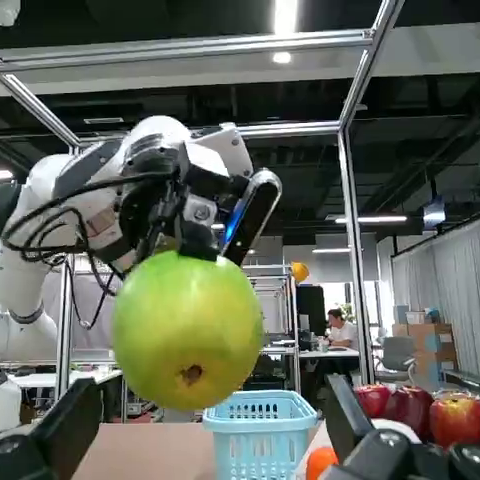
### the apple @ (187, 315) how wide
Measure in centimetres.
Approximately 8.3 cm.

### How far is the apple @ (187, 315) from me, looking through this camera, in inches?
It's 7.8 in away.

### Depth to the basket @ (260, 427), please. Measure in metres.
It's roughly 0.675 m from the lens.

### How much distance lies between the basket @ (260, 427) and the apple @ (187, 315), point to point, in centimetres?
Around 56.1 cm, point to point.

